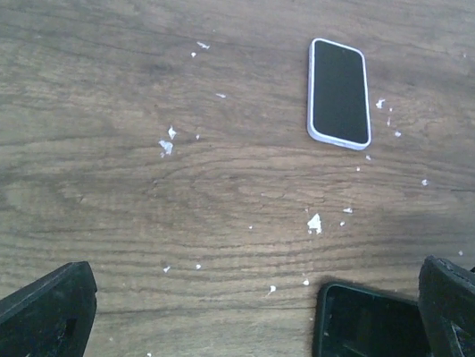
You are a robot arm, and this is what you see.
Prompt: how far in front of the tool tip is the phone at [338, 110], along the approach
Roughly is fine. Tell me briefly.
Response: About 0.32 metres along the axis.

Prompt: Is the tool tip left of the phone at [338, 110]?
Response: Yes.

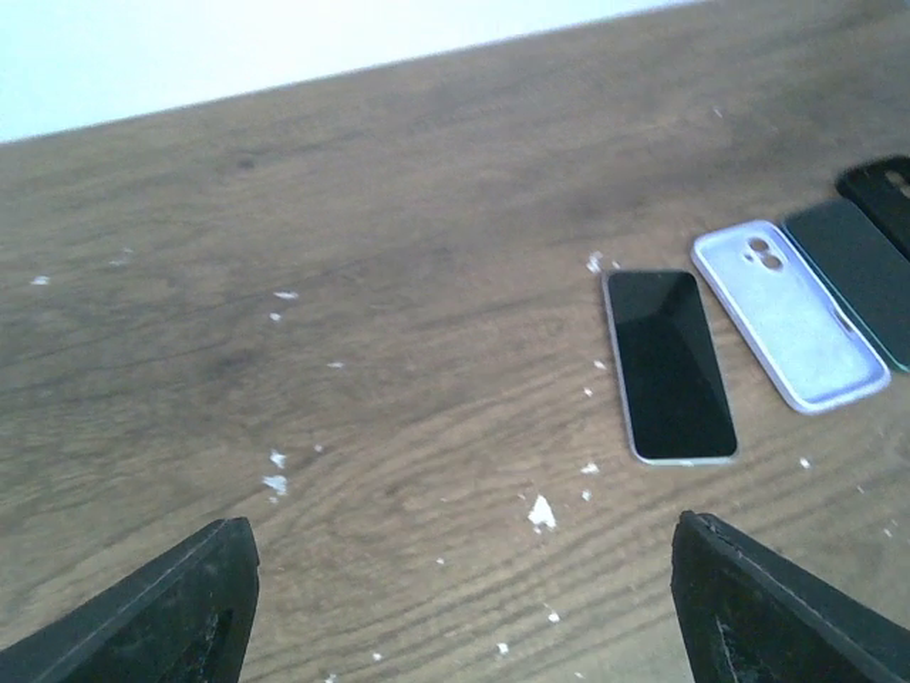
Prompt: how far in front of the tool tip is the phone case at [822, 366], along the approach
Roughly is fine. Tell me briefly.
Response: About 0.28 metres along the axis.

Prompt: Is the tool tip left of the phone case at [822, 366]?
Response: Yes.

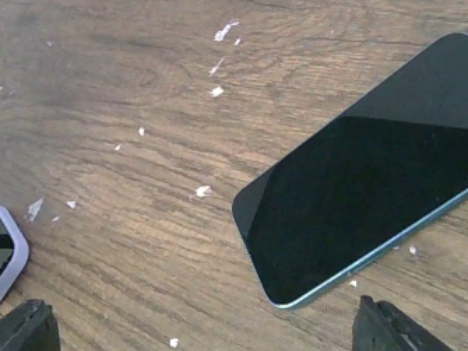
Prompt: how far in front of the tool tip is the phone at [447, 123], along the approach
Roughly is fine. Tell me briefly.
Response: About 0.15 metres along the axis.

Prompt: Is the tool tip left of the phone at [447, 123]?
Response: Yes.

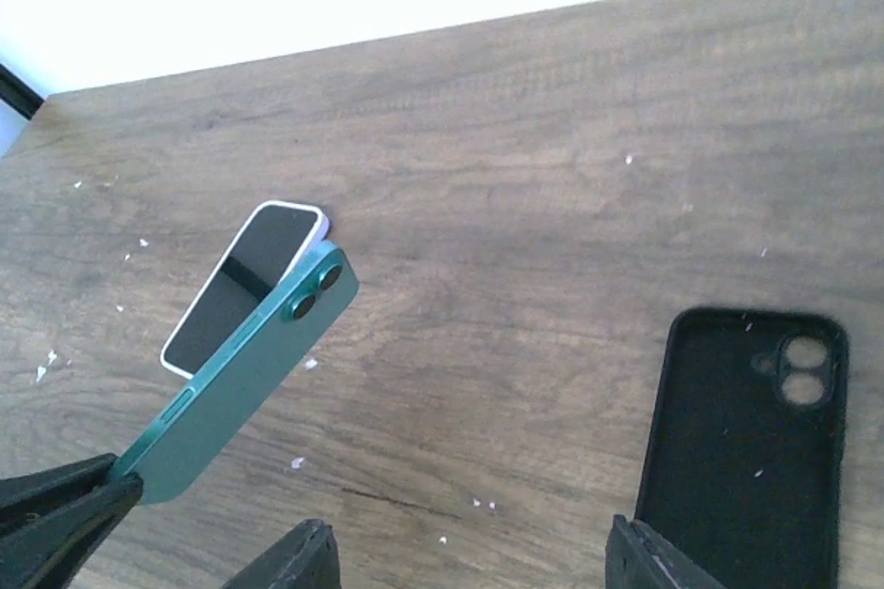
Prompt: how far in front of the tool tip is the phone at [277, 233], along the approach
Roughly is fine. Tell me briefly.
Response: About 0.35 metres along the axis.

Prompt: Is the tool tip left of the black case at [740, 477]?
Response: Yes.

